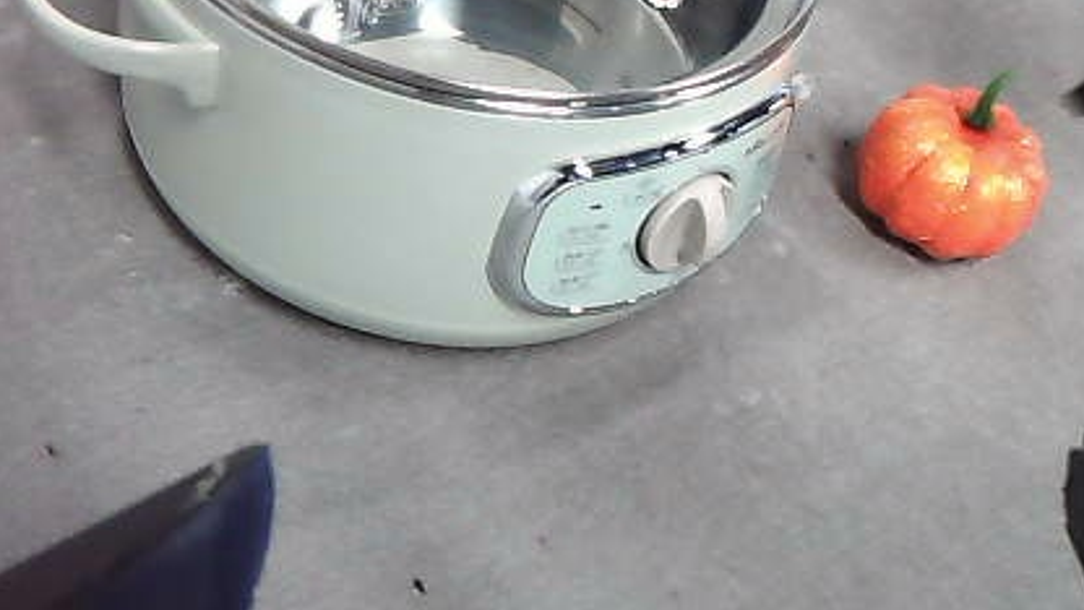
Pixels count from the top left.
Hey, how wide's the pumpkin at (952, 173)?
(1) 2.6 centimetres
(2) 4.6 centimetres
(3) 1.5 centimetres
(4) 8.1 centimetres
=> 4
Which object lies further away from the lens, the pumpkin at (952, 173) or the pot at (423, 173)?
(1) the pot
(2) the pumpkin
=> 2
